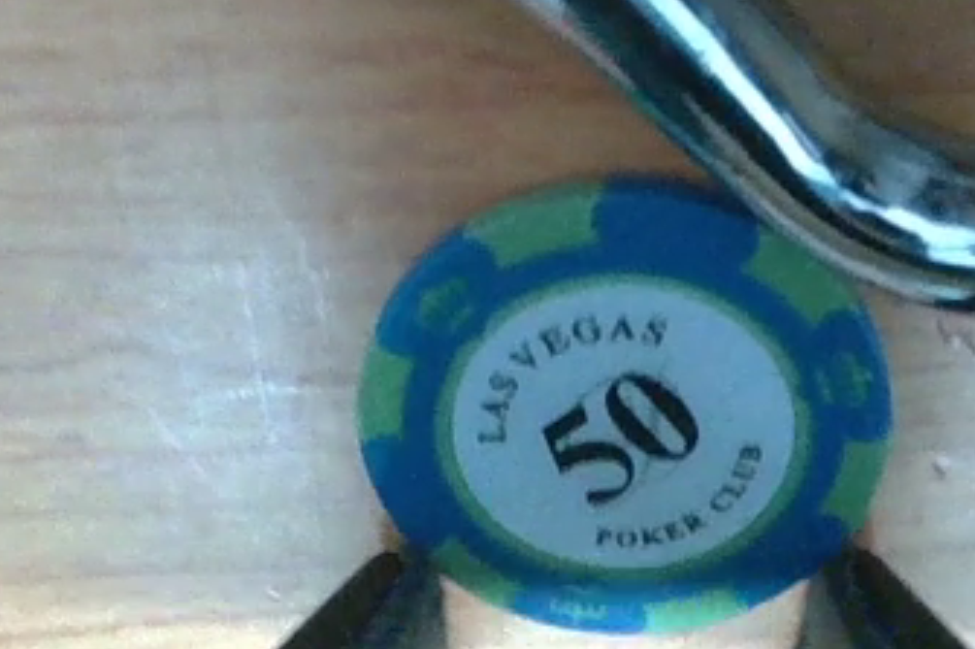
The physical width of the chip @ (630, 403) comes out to four centimetres.
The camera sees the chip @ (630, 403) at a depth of eight centimetres.
